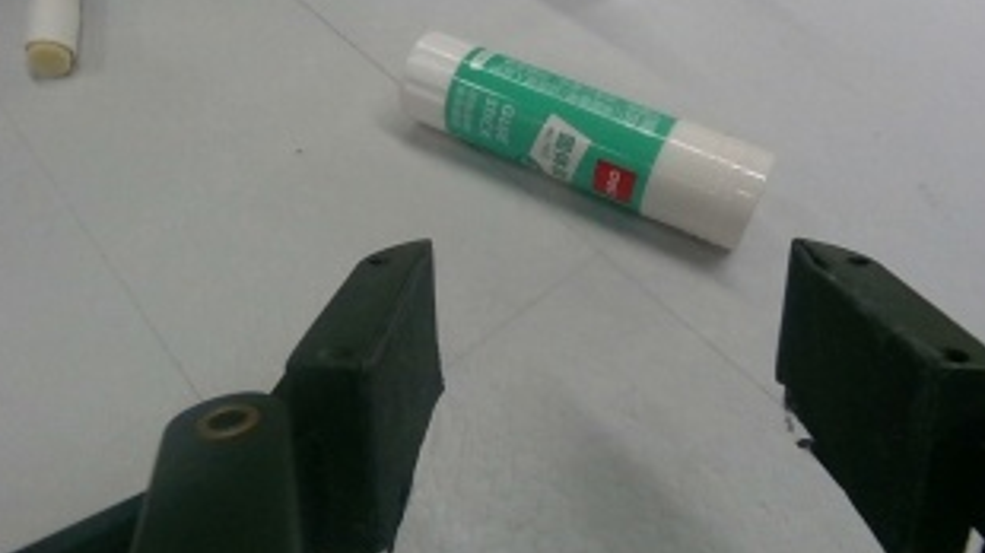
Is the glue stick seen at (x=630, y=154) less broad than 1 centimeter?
no
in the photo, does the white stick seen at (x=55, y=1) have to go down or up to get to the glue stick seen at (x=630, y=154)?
down
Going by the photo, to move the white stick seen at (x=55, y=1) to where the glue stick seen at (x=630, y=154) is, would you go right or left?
right
